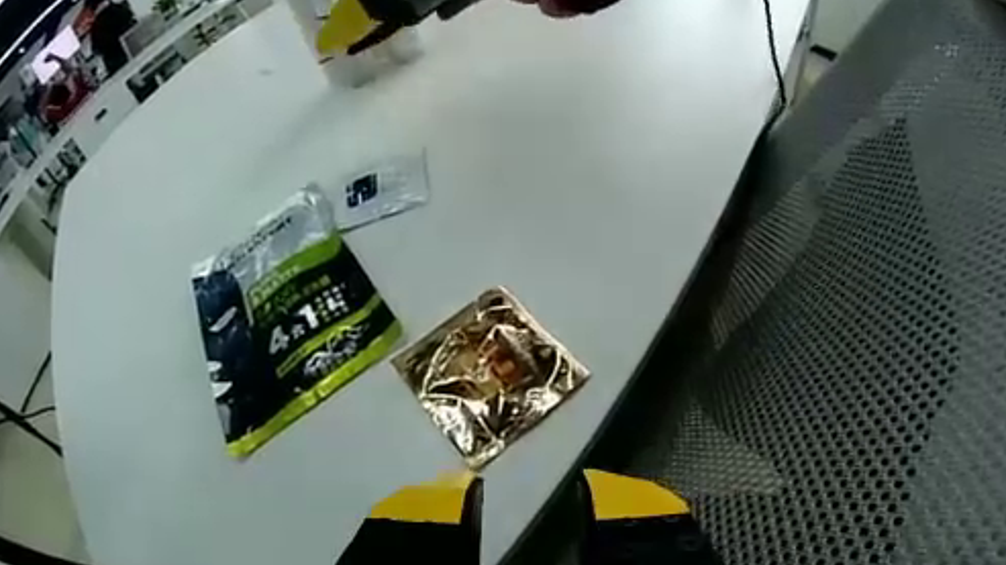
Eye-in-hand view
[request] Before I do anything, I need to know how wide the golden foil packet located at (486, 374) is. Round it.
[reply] 0.06 m
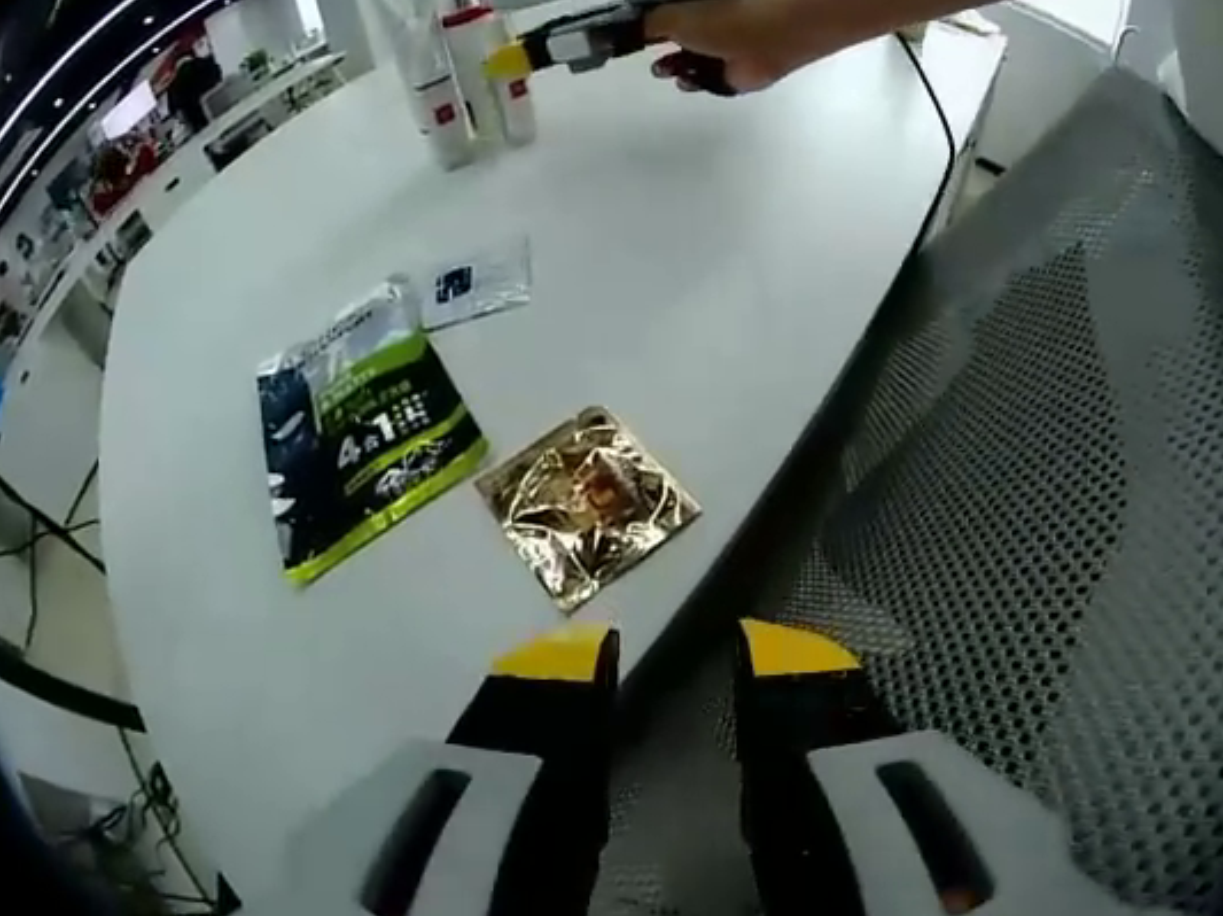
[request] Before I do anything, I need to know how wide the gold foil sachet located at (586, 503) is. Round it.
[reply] 0.06 m
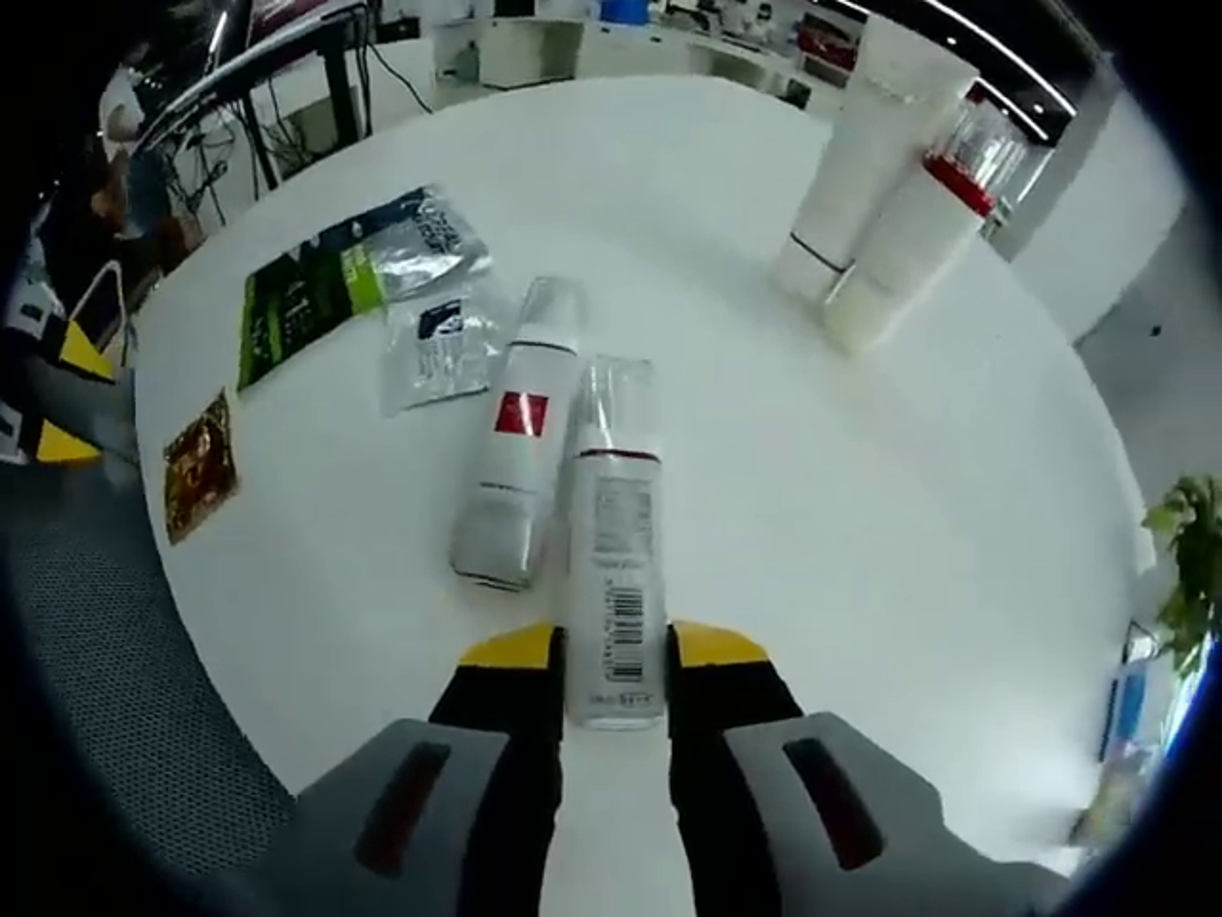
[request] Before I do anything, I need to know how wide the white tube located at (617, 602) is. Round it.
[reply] 0.03 m
